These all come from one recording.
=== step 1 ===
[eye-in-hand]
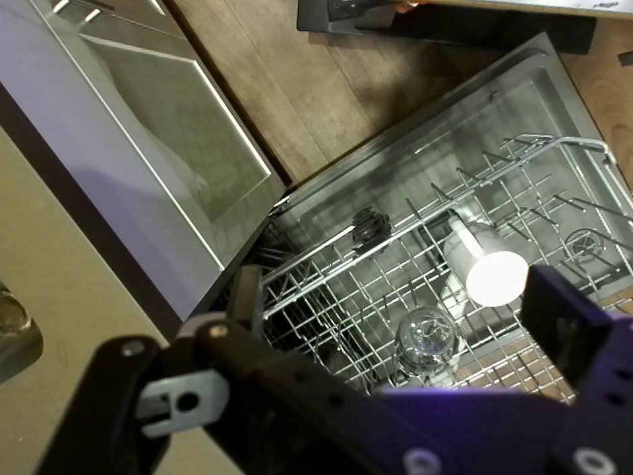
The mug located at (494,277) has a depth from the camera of sixty-two centimetres.
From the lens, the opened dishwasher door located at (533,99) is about one hundred two centimetres away.
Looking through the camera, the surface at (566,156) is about one hundred two centimetres away.
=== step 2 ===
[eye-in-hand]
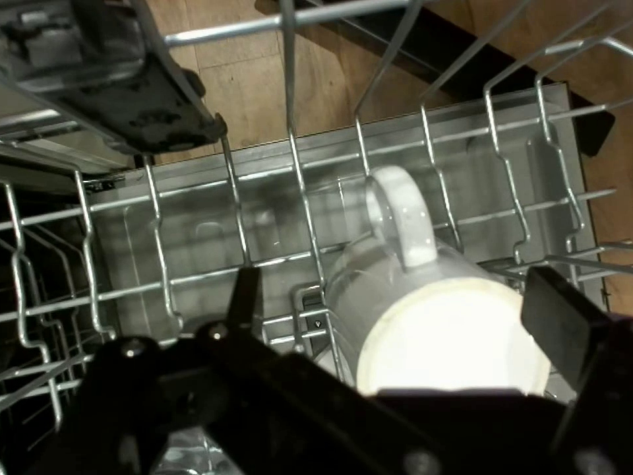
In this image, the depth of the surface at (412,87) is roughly eighty-eight centimetres.
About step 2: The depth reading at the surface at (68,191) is sixty-six centimetres.
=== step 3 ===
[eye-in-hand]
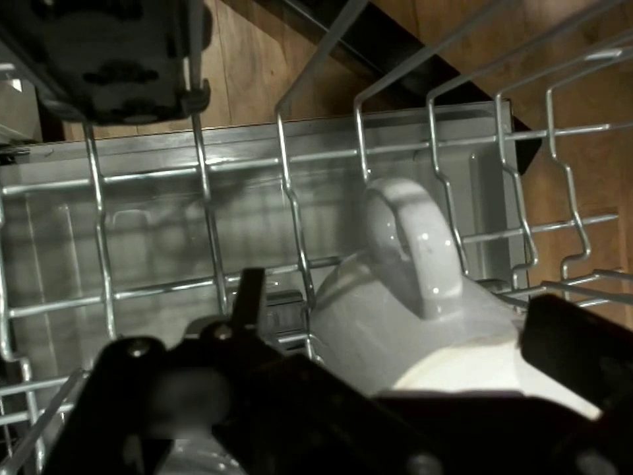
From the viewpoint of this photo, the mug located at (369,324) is eighteen centimetres away.
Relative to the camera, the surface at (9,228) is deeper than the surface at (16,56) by forty-five centimetres.
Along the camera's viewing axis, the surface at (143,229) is sixty-four centimetres out.
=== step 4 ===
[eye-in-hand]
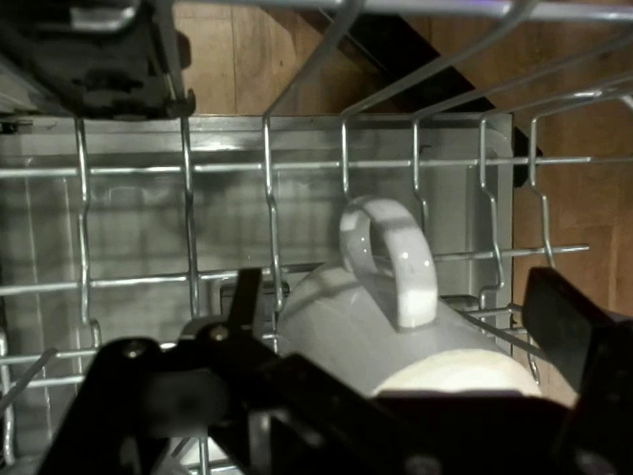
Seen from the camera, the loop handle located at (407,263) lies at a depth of seventeen centimetres.
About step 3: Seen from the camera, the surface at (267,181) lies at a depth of sixty-seven centimetres.
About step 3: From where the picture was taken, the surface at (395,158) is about sixty-seven centimetres away.
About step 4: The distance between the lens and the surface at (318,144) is sixty-six centimetres.
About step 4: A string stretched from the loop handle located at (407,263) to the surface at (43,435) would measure sixty-two centimetres.
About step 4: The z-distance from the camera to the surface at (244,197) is sixty-eight centimetres.
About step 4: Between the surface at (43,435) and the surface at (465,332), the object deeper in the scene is the surface at (43,435).
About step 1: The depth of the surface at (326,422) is eight centimetres.
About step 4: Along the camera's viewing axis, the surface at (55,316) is sixty-one centimetres out.
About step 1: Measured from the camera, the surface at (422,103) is one hundred twenty-three centimetres away.
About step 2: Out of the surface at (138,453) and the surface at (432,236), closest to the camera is the surface at (138,453).
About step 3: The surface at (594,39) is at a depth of ninety-two centimetres.
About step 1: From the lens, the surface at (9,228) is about forty-one centimetres away.
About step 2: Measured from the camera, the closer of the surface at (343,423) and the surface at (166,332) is the surface at (343,423).
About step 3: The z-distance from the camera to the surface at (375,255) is twenty centimetres.
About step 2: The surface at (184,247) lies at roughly seventy-three centimetres from the camera.
